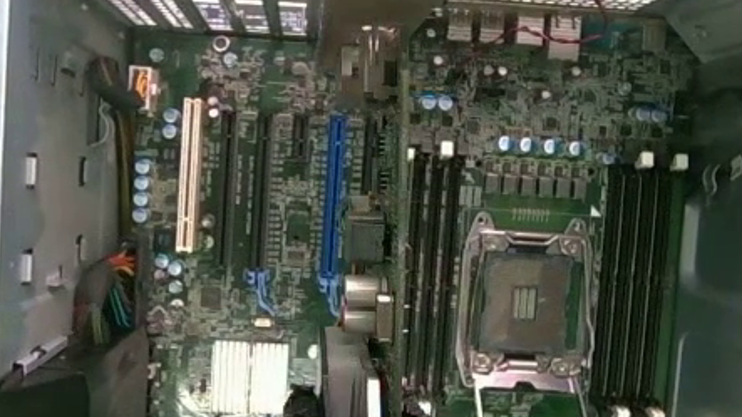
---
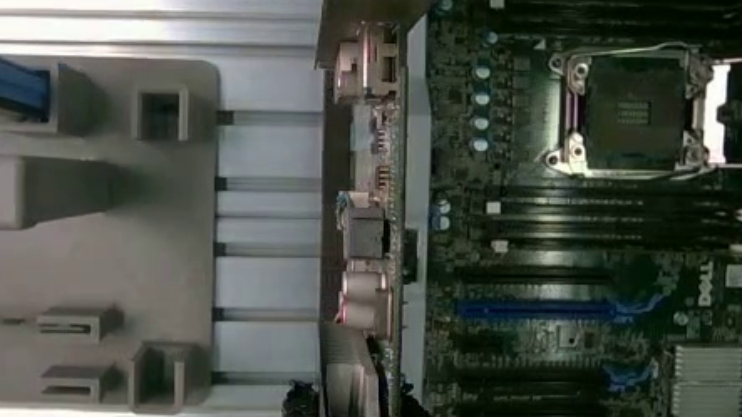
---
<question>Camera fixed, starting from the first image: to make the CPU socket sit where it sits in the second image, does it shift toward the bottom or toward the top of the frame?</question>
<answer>toward the top</answer>
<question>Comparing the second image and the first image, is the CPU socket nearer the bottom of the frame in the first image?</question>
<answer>yes</answer>
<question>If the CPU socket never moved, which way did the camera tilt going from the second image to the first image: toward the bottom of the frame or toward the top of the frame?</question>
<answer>toward the top of the frame</answer>
